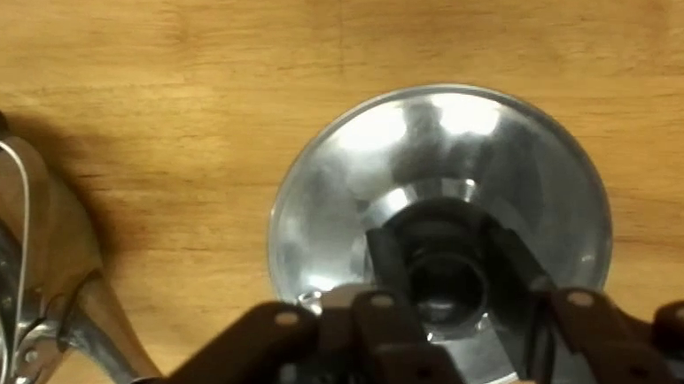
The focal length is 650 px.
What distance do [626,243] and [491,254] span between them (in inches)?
5.08

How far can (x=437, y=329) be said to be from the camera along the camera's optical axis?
0.165 meters

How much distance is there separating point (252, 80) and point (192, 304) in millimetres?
107

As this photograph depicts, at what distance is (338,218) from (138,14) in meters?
0.133

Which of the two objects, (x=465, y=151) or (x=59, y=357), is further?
(x=59, y=357)

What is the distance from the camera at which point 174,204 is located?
0.279 meters

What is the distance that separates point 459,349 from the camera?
0.616 ft

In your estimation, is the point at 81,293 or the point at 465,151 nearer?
the point at 465,151

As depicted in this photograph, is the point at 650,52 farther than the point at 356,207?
Yes

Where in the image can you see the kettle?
[53, 210]

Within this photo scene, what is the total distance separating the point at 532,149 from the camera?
17.2 centimetres

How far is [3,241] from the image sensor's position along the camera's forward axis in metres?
0.222

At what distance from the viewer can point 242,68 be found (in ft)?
0.848

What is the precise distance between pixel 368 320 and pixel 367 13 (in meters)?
0.158

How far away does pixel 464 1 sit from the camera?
0.800ft

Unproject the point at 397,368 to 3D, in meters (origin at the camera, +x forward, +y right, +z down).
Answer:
(0.097, 0.008, 0.027)

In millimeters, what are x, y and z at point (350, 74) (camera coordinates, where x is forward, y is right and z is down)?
(256, 3, -46)

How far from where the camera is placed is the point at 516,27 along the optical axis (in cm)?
24.5
